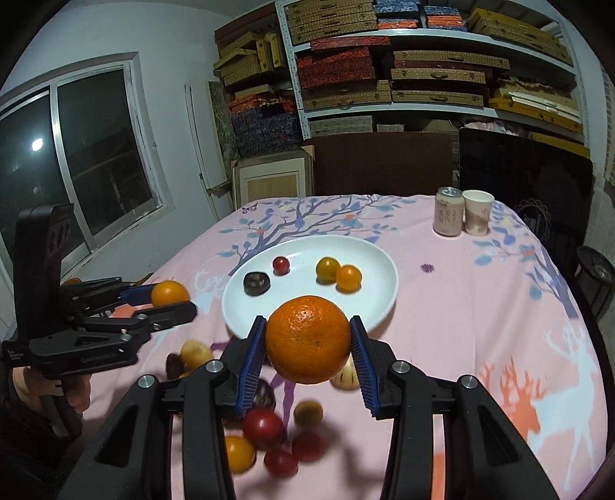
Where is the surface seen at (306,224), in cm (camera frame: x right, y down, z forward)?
(-0.6, -9.2, 58.1)

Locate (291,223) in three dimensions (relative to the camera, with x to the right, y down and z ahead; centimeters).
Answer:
(-4.4, -9.8, 59.6)

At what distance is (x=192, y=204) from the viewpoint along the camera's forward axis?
4.706 ft

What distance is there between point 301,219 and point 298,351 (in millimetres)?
536

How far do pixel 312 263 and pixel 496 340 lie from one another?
318 mm

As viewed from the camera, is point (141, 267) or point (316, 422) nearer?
point (316, 422)

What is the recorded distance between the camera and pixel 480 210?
374mm

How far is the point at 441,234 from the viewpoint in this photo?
0.442m

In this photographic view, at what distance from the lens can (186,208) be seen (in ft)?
4.580

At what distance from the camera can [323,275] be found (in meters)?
0.356

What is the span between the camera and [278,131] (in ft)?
4.768

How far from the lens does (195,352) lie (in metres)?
0.254

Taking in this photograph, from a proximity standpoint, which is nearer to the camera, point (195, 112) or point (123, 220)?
point (123, 220)

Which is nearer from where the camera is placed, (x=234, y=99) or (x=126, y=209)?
(x=126, y=209)

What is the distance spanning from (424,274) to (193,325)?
1.241 feet

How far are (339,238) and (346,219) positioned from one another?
0.505ft

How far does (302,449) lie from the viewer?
156mm

